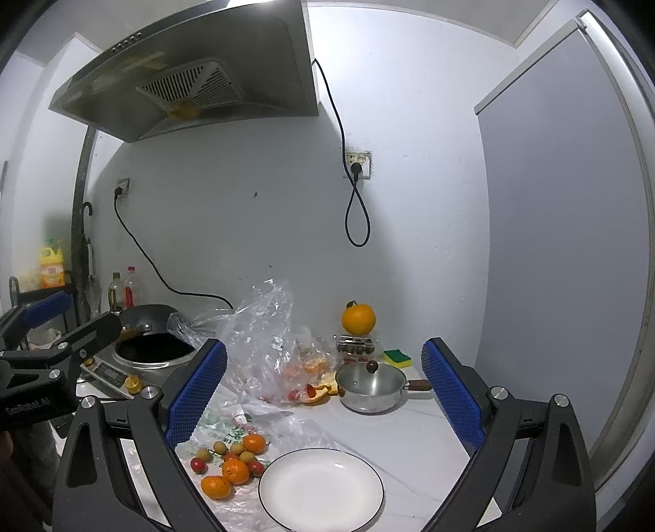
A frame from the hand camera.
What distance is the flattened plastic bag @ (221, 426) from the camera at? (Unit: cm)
40.4 cm
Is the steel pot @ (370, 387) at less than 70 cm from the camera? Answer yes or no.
yes
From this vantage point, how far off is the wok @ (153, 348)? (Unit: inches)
20.5 in
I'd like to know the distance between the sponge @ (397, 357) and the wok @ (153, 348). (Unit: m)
0.718 m
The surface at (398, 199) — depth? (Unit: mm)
780 mm
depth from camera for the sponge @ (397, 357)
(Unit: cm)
74.8 cm
